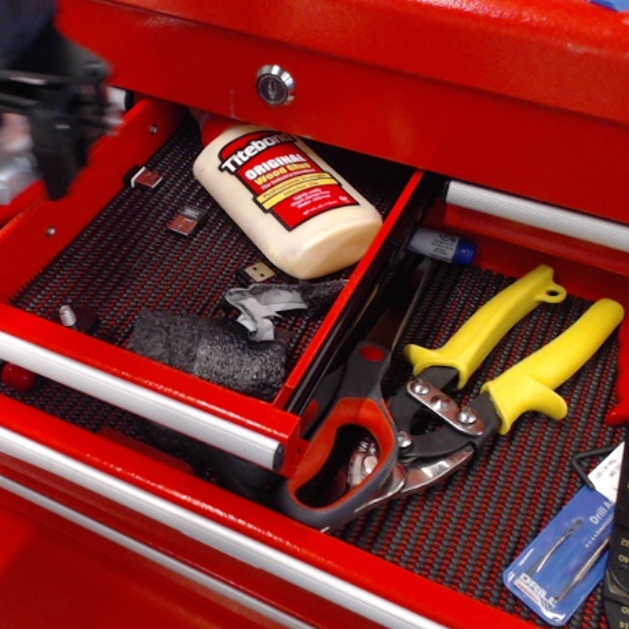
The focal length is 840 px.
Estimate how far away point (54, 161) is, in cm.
33.9
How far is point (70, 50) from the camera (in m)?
0.32
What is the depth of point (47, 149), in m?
0.33
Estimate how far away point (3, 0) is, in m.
0.30
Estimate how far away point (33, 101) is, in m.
0.33
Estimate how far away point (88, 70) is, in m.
0.31
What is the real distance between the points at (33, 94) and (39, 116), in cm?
1.6
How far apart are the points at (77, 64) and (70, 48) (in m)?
0.01
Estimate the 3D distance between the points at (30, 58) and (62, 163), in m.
0.04
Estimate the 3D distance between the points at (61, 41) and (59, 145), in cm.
3.9
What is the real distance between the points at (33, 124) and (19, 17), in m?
0.04
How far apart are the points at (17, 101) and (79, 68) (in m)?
0.04
